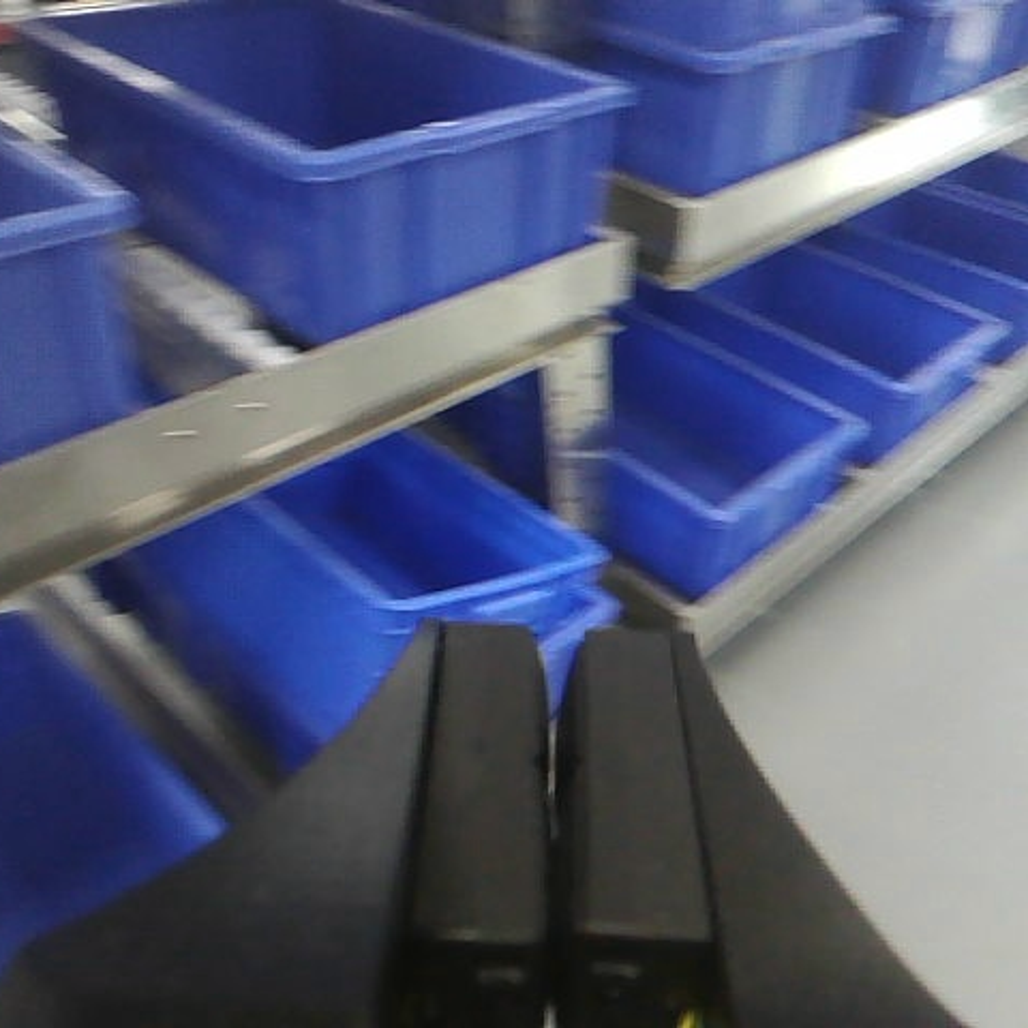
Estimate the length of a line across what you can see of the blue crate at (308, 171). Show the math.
Actual size ≈ 42.9 cm
Edge pixels: (108, 171), (602, 171)
Size in pixels = 602 − 108 = 494 px
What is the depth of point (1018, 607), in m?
1.75
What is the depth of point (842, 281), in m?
2.01
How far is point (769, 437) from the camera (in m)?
1.66
